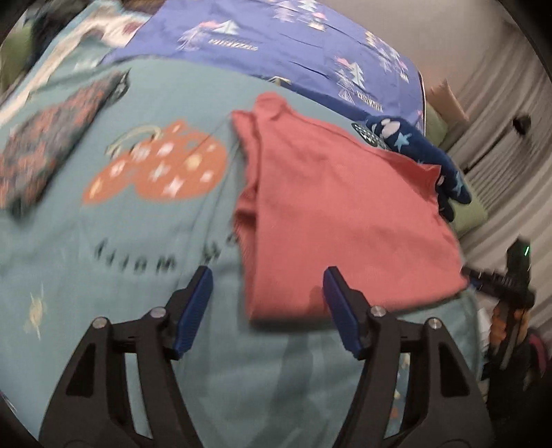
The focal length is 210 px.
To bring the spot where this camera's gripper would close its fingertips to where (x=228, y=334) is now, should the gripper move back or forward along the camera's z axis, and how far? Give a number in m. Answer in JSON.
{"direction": "back", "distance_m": 0.026}

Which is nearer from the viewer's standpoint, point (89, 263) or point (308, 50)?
point (89, 263)

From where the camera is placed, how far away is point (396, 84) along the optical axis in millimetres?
824

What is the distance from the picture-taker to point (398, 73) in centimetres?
82.4

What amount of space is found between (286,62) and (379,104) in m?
0.490

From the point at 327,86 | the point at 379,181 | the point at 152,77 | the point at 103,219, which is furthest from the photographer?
the point at 327,86

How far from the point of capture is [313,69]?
616mm

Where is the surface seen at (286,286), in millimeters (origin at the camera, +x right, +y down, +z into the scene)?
(12, 41, 121)

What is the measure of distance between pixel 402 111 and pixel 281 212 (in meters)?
1.132

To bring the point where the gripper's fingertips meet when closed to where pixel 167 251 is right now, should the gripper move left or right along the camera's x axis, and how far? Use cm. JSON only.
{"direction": "left", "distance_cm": 6.4}

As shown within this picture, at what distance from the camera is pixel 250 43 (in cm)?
56.2

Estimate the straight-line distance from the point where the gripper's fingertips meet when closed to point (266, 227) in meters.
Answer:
0.029

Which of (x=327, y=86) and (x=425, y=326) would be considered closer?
(x=425, y=326)

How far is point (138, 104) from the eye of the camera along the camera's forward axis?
0.252 m

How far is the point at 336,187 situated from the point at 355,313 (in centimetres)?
14.6

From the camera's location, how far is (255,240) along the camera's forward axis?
0.132 metres

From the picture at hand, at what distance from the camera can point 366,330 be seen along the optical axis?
0.068 m

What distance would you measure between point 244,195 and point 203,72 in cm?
33.0

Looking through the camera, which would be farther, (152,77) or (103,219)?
(152,77)

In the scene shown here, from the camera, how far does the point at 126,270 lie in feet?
0.375

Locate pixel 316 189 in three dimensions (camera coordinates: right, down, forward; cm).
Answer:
(4.4, -2.5, 18.4)

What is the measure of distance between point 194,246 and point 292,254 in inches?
2.52

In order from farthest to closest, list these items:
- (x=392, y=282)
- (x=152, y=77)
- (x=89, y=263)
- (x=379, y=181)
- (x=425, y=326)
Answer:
(x=152, y=77)
(x=379, y=181)
(x=392, y=282)
(x=89, y=263)
(x=425, y=326)

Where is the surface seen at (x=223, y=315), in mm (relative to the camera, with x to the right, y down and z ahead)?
(-25, 56, 110)

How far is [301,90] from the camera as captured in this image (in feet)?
1.795

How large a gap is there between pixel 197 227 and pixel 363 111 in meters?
0.770

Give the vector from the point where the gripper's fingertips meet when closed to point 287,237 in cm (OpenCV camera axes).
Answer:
(1.4, -2.2, 1.1)
